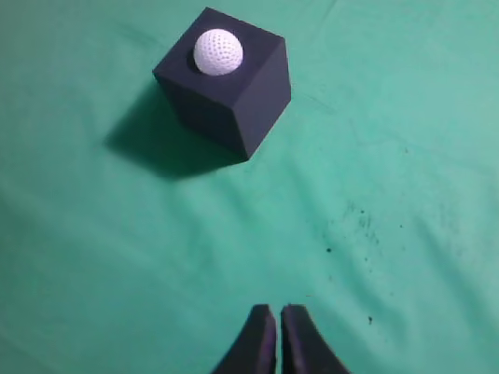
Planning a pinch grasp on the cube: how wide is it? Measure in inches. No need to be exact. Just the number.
4
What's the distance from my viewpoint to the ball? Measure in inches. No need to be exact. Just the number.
14
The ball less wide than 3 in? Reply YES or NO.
YES
